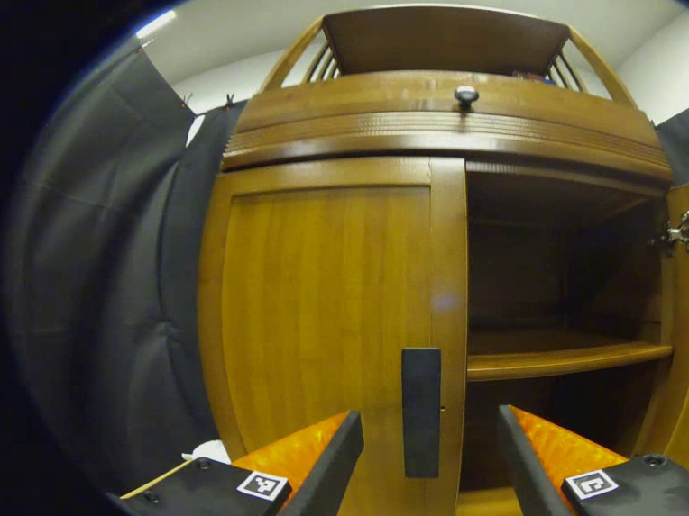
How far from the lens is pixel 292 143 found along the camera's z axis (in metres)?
0.30

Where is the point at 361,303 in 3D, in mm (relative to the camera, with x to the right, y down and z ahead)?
(14, 45, 255)

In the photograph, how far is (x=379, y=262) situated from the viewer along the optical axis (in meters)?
0.26

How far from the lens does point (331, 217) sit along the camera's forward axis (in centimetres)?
27.2

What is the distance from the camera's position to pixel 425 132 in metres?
0.26

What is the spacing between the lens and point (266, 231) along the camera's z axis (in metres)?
0.29

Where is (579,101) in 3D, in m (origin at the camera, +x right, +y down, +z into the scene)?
(0.273, -0.250, 0.228)

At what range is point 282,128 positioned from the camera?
0.32 metres

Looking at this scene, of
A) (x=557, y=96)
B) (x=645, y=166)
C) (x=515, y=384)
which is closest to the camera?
(x=645, y=166)

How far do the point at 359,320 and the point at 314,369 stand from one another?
0.07m

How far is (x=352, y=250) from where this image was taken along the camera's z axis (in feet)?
0.86

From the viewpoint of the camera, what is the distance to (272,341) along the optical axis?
0.27 m

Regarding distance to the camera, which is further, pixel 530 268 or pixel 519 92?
pixel 530 268

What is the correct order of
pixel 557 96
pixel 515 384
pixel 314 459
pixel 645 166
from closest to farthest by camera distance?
pixel 314 459, pixel 645 166, pixel 557 96, pixel 515 384

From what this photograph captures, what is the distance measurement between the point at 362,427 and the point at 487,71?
95.9 centimetres

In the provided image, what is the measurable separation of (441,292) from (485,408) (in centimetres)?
50.0

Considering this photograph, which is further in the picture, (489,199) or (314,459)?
(489,199)

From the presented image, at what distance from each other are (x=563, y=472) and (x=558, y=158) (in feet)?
1.01

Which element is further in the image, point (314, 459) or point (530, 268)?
point (530, 268)

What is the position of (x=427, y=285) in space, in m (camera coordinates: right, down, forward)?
(0.071, 0.027, 0.241)

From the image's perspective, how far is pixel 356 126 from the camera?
0.945 ft

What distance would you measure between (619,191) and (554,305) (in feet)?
1.31

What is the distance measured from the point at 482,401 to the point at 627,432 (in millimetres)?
354
